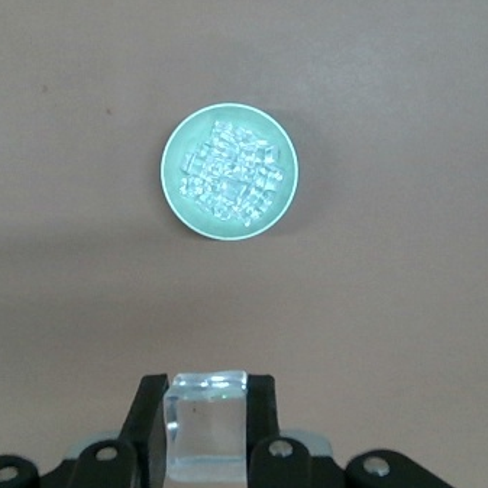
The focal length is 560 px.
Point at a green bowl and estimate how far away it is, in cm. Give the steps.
Position in the image: (193, 131)
Opposite edges: (161, 171), (297, 171)
Size in pixels = 297 − 161 = 136 px
Actual size ≈ 13.6 cm
Distance = focal length × actual size ÷ size in pixels = 560 × 13.6 ÷ 136 = 56.0 cm
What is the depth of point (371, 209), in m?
0.606
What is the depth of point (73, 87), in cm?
59.2
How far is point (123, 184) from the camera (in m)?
0.603
